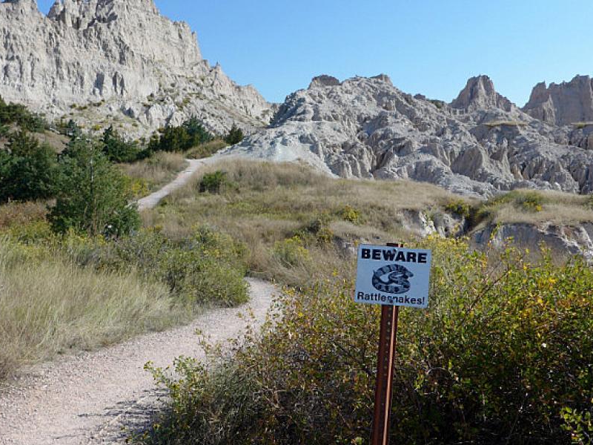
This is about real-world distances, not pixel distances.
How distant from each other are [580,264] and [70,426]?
386 cm

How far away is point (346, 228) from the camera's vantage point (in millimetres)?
14284

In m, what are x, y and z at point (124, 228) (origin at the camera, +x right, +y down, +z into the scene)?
(-3.99, 0.15, 10.46)

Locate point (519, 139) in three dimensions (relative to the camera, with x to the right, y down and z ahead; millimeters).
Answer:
(18711, -6988, 38347)

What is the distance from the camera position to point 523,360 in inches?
98.0

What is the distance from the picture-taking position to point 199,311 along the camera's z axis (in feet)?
23.1

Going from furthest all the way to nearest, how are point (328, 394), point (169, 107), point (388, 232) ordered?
point (169, 107), point (388, 232), point (328, 394)

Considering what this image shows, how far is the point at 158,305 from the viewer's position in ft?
21.1

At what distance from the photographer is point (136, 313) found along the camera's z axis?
6.04m

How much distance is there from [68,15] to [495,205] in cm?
7496

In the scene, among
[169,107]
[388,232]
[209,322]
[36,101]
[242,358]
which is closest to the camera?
[242,358]

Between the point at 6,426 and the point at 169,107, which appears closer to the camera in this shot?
the point at 6,426

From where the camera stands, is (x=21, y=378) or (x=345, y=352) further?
(x=21, y=378)

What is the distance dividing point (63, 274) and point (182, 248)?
3.51 metres

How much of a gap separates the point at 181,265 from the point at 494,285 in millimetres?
5810

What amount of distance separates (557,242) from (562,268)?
14.0m

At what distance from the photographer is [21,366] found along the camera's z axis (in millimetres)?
4219

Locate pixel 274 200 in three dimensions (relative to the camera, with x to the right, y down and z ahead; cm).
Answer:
(-94, -94, 1945)

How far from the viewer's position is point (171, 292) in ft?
24.5

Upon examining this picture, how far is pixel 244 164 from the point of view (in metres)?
25.8

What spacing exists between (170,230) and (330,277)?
8787 mm

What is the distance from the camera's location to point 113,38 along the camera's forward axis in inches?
2905

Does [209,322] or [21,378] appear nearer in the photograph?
[21,378]
